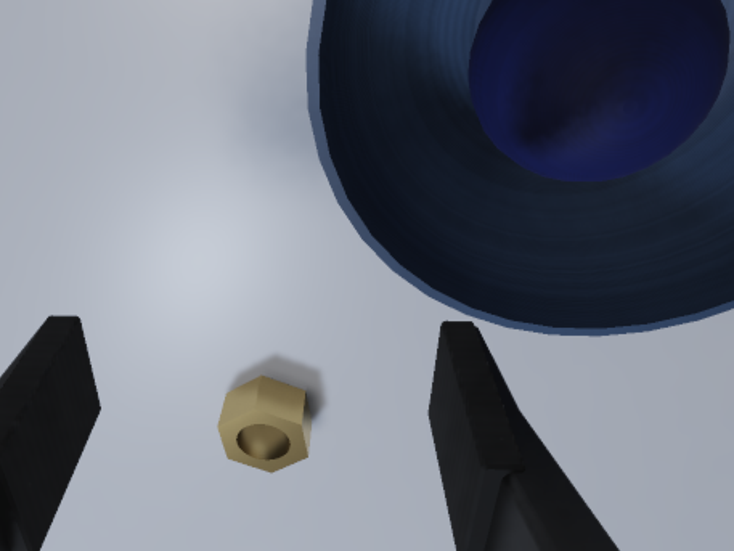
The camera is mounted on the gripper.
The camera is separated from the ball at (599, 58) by 13.0cm.
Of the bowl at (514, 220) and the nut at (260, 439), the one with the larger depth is the nut.
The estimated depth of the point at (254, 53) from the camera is 18.9cm.
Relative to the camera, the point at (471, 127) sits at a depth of 19.9cm.
